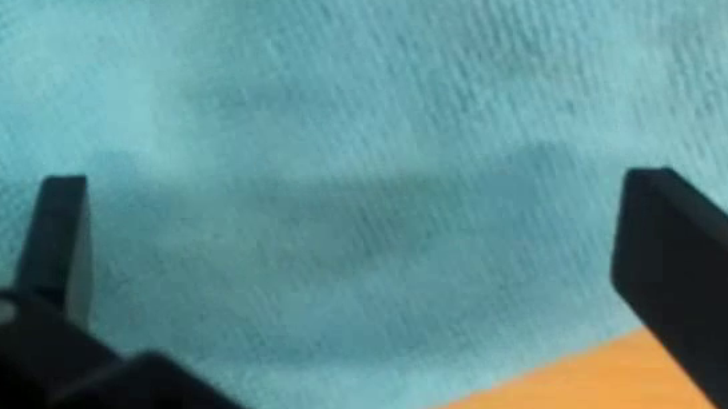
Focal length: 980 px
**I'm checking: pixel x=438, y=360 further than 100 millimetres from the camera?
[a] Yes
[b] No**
a

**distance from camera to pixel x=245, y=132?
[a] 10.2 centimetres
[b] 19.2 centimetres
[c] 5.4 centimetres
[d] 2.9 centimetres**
b

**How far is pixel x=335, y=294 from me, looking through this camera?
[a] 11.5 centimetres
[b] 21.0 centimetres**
b

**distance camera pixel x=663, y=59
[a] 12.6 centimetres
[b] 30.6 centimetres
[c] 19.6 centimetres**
c

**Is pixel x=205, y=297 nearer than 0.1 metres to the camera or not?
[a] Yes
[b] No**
b

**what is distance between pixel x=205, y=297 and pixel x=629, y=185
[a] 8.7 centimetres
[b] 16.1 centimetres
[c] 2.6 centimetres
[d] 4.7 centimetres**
a

